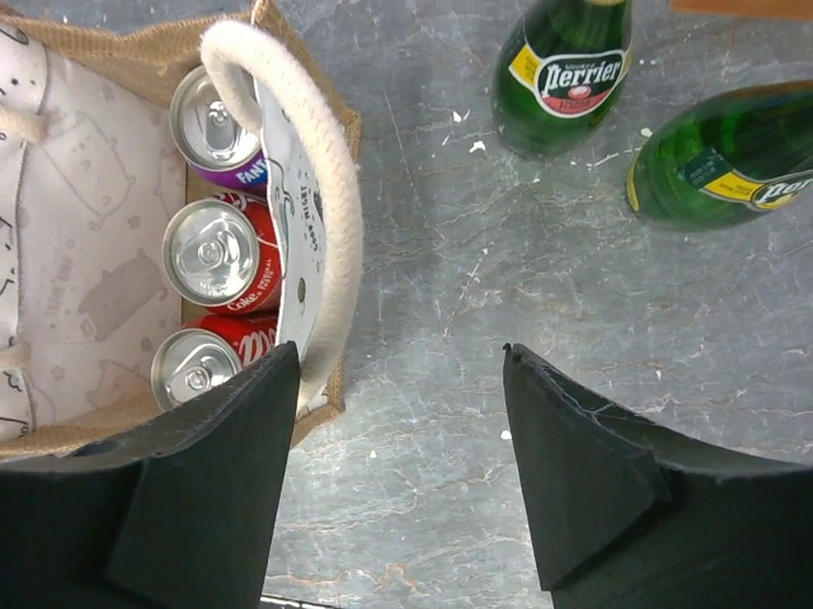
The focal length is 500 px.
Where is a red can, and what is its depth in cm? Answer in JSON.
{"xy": [221, 250], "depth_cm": 24.6}
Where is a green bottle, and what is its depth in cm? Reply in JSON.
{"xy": [729, 161], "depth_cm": 21.3}
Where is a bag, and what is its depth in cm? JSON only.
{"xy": [99, 253], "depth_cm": 29.3}
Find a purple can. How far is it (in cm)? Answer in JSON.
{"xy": [221, 151], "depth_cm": 24.9}
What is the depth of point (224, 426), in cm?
8.8
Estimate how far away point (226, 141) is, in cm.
24.7
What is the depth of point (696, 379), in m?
0.331
